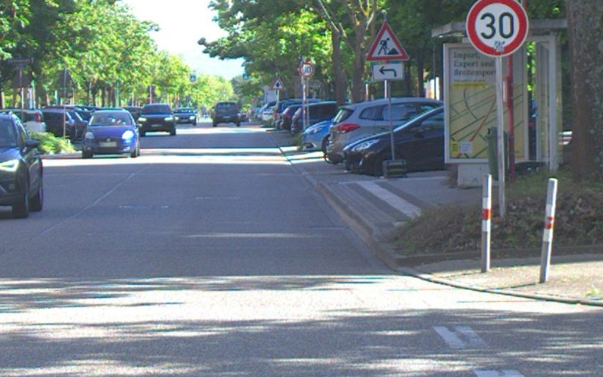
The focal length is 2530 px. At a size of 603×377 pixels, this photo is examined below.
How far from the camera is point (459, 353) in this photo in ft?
49.7

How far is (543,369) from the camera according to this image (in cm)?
1405

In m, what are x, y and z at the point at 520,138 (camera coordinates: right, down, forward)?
(3.01, -0.69, 34.75)

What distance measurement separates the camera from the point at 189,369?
14215 millimetres

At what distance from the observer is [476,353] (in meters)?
15.1

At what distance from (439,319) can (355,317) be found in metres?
0.60

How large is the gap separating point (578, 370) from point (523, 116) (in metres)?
25.7

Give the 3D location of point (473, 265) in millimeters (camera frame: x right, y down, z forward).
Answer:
(1586, 712, 23385)

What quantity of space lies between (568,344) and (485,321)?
73.6 inches

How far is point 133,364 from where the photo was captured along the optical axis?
575 inches

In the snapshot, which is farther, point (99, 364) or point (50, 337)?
point (50, 337)

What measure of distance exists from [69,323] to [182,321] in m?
0.78

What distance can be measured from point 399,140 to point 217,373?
3480cm

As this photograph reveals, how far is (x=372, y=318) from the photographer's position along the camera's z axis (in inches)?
700

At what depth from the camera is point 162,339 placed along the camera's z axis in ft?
53.2

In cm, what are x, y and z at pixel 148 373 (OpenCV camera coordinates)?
(-85, 103, 1414)

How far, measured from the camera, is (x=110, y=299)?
20.0 meters

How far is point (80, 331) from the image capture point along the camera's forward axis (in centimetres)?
1697

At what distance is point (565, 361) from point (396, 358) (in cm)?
101
